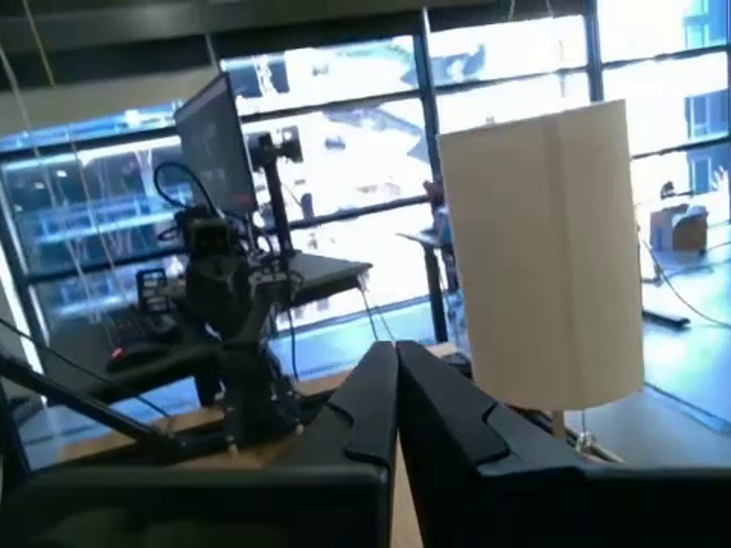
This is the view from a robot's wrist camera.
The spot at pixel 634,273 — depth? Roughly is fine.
41 centimetres
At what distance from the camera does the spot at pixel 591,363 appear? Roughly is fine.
41 centimetres
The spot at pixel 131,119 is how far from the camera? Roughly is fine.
344 centimetres
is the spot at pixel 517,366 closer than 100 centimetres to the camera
yes
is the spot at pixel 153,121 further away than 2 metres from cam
yes
